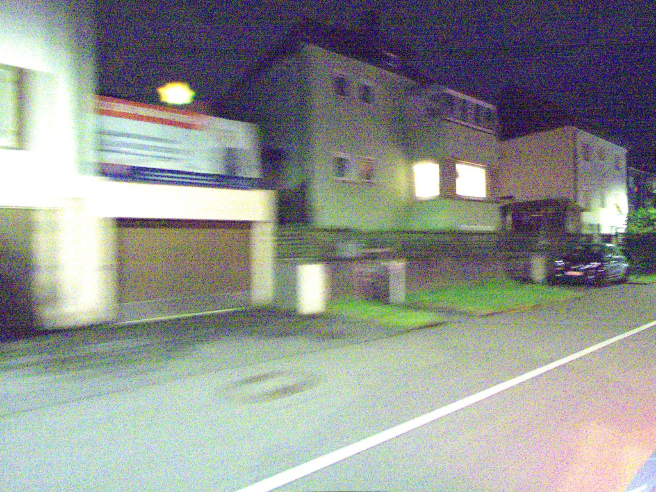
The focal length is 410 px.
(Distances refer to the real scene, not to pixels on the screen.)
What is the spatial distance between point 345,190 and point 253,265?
511 cm

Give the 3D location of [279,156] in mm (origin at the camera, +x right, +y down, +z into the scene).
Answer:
(-1724, -3080, 14542)

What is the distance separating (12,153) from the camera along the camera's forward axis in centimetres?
734

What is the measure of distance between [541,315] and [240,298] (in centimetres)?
677

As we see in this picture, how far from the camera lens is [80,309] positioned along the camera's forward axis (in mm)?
7894

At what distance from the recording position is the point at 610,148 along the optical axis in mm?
24269

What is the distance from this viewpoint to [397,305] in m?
8.40

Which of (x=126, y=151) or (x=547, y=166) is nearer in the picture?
(x=126, y=151)

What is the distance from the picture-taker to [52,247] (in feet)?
25.0

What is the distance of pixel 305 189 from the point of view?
44.3 feet

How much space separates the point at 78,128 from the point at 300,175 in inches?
275

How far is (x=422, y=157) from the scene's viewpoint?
1560 centimetres

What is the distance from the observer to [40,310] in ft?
24.6

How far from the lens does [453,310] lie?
885 centimetres

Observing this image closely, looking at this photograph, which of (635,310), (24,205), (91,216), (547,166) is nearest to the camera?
(24,205)

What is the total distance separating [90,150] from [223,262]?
11.4 ft

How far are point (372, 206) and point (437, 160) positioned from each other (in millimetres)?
3011

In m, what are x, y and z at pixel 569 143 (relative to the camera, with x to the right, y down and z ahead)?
(12.94, -5.28, 21.18)

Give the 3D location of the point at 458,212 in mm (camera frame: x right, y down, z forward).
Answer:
(4962, -1228, 15141)

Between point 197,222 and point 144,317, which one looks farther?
point 197,222

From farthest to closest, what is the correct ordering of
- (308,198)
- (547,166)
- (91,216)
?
(547,166)
(308,198)
(91,216)

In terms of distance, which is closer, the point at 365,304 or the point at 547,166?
the point at 365,304

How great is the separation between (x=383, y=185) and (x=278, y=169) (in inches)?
155
